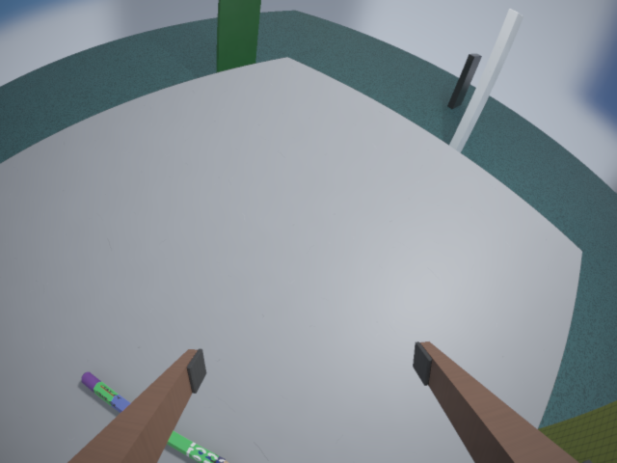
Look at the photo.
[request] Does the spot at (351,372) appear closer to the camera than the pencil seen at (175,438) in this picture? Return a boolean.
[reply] False
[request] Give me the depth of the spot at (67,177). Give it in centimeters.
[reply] About 25.8 cm.
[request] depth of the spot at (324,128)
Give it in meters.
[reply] About 0.368 m.
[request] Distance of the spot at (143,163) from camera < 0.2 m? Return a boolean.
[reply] False
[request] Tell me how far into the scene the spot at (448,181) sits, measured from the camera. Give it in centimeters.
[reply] About 34.1 cm.
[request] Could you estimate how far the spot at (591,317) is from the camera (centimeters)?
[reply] About 137.8 cm.
